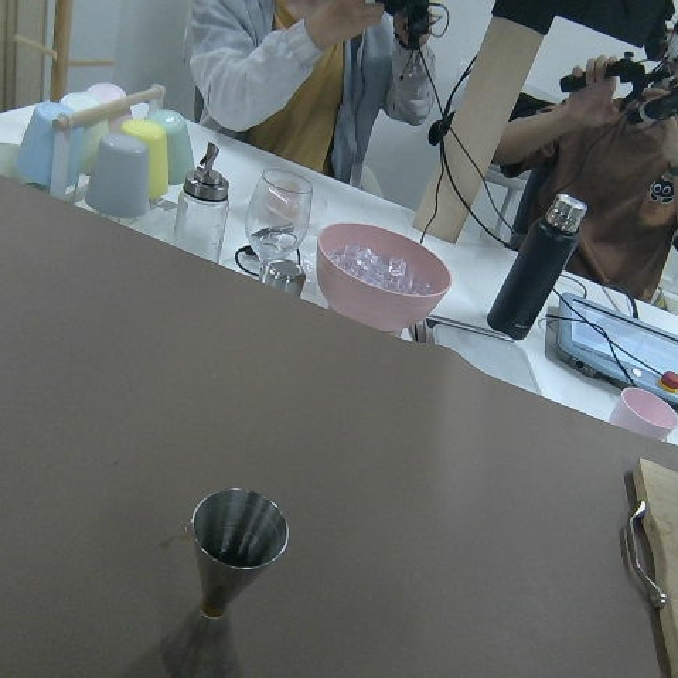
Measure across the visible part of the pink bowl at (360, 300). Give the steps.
Actual size ≈ 17.1 cm
Opposite edges: (318, 252), (438, 302)
Size in the image = √((438 − 318)² + (302 − 252)²) = 130 px
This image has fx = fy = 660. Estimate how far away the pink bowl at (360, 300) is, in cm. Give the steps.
Depth = focal length × actual size ÷ size in the image = 660 × 17.1 ÷ 130 = 86.8 cm
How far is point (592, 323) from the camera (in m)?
1.115
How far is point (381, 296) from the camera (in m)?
0.837
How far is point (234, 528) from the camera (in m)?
0.342
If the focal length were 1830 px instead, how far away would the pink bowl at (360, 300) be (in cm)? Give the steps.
Depth = focal length × actual size ÷ size in the image = 1830 × 17.1 ÷ 130 = 240.7 cm
